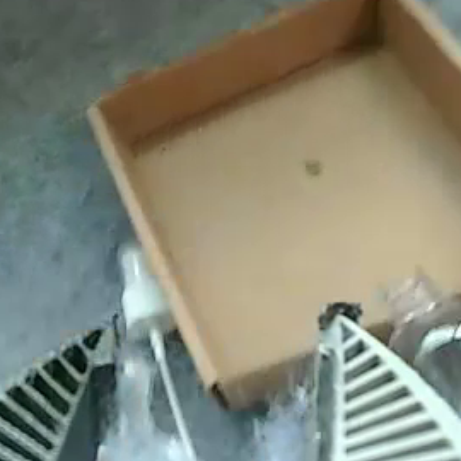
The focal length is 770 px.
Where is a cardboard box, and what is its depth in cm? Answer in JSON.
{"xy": [330, 152], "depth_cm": 36.0}
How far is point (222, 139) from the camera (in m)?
0.38
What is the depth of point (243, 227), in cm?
35.3
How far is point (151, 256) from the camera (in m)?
0.31
